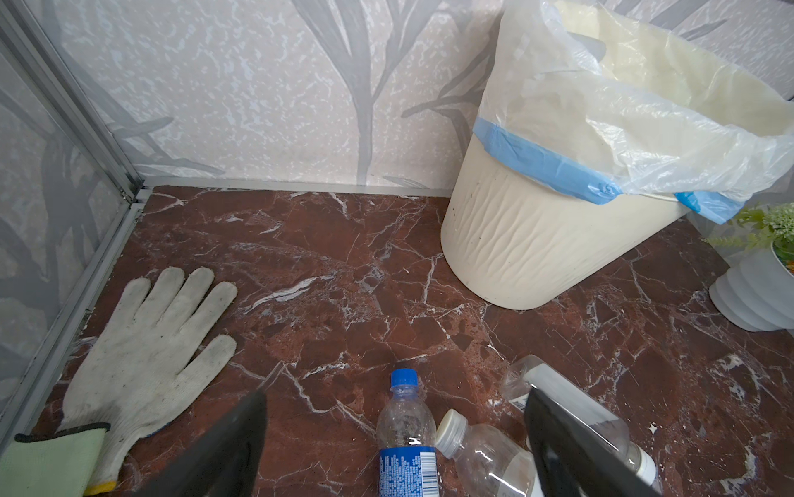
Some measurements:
Measured from the gripper's fingertips, which is farther: the blue-capped bottle or the cream ribbed bin seen at (536, 254)?
the cream ribbed bin
From the camera's perspective, does the hand sit right or left of the white work glove?
right
Does 0.08 meters of forward motion undershoot the white work glove, in terms of where the gripper's fingertips end up?
yes
In the image, is the cream ribbed bin seen at (536, 254) up or down from the white work glove?
up
